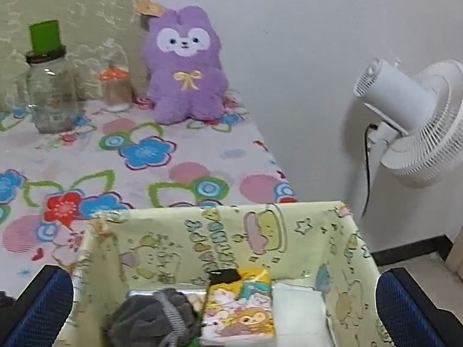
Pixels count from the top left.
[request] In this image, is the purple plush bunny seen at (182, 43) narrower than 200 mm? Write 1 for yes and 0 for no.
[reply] 1
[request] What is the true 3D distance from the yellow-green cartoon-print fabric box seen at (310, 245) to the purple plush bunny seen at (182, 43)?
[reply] Looks like 431 mm.
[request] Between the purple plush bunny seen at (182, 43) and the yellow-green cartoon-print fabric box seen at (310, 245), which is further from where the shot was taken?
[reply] Probably the purple plush bunny.
